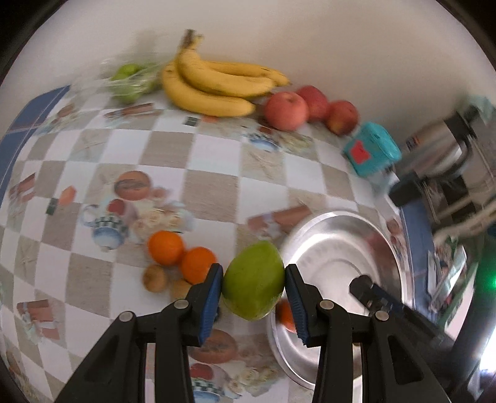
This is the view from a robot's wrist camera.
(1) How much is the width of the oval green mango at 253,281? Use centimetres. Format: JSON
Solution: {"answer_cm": 3.7}
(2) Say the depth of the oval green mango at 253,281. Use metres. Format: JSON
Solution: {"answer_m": 0.104}
